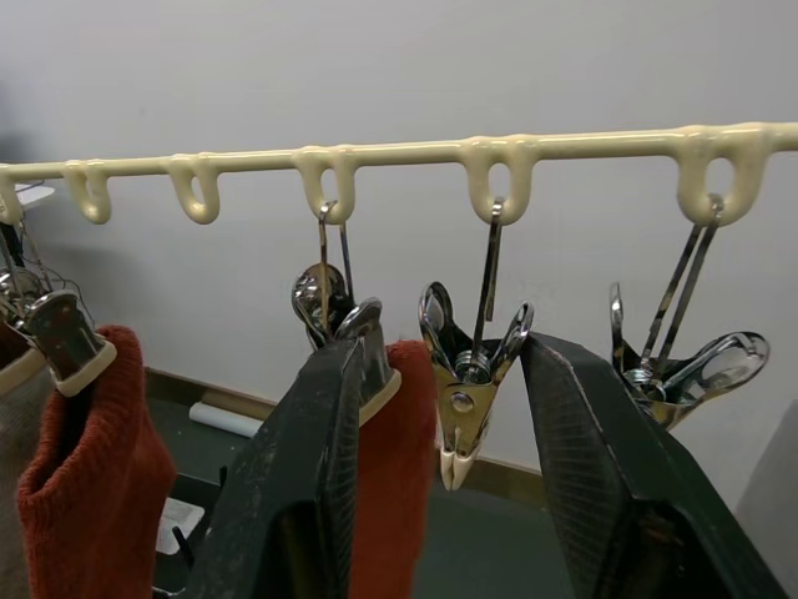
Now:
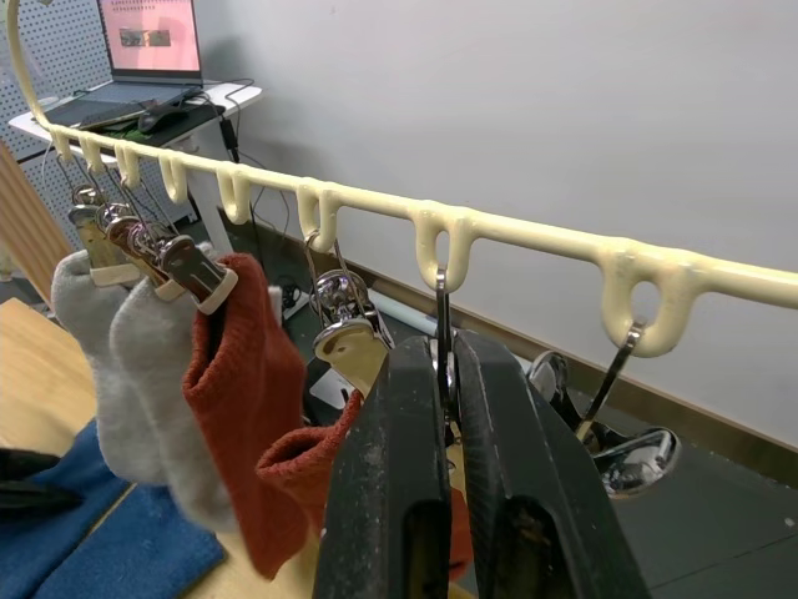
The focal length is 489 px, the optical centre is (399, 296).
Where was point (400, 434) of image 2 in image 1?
on the gripper
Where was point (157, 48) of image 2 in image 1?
out of view
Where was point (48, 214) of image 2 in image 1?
out of view
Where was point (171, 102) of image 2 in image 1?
out of view
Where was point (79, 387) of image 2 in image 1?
out of view
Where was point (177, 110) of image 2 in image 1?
out of view
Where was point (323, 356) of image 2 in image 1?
moved
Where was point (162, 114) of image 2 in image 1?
out of view
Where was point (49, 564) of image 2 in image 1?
out of view
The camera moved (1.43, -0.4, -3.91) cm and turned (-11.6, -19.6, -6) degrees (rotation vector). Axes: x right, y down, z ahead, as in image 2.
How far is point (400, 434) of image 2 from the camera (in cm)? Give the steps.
Match in image 1: it moves with the camera, so can't triangulate
Depth by eye ≈ 6.7 cm
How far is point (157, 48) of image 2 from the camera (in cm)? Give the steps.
Match in image 1: out of view, so can't triangulate
Depth by eye ≈ 119.4 cm
